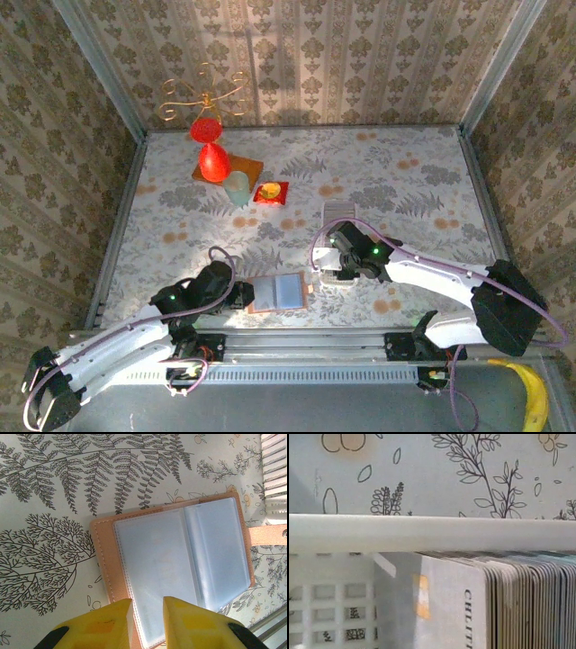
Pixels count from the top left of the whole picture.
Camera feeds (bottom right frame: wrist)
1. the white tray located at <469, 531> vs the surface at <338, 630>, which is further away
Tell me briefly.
I'd go with the surface at <338, 630>.
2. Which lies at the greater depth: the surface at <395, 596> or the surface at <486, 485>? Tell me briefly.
The surface at <486, 485>, by depth.
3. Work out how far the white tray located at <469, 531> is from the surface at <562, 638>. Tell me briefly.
The distance is about 3.5 cm.
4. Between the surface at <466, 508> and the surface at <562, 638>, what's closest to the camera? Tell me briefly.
It's the surface at <562, 638>.
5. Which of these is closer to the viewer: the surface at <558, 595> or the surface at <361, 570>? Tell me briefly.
Looks like the surface at <558, 595>.
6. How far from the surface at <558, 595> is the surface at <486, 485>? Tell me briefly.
I get 6.3 cm.
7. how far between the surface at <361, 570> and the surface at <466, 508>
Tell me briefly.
Approximately 4.2 cm.
